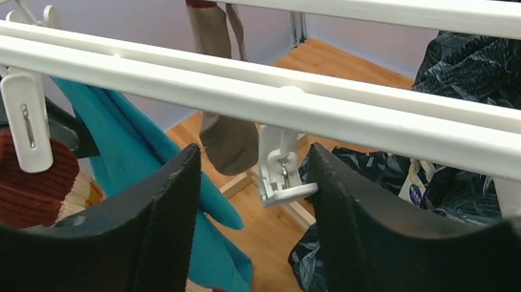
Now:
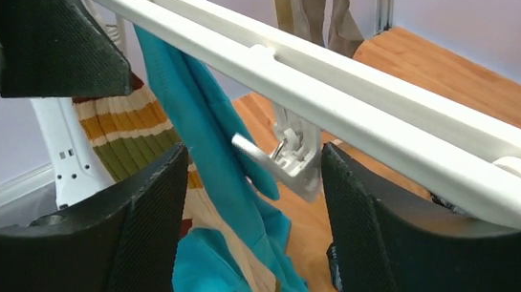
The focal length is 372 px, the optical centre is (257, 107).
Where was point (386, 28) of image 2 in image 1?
[302, 40]
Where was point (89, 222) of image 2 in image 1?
on the gripper
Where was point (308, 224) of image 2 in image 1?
[255, 246]
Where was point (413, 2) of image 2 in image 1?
[323, 15]
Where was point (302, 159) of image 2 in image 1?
moved
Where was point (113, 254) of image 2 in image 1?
on the gripper
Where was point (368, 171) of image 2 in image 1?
on the gripper
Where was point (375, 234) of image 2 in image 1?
on the gripper
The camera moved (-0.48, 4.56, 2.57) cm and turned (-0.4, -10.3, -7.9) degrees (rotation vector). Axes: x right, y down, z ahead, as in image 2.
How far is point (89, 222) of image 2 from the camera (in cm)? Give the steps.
Same point in image 1: it moves with the camera, so can't triangulate
Depth ~ 7.3 cm
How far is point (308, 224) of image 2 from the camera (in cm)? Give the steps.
Same point in image 1: (255, 246)
Lens distortion: small
With the camera's turn undone = (255, 246) rotated by (0.4, 10.3, 7.9) degrees = (303, 248)
Parallax in y = 248 - 224 = 24 px
Pixels from centre = 248 - 107 = 141 px
Depth = (focal length * move down - pixels from centre * move ahead) / parallax = (372 * 4.56 - 141 * 2.57) / 24 = (1696.32 - 362.37) / 24 = 1333.95 / 24 = 55.6 cm
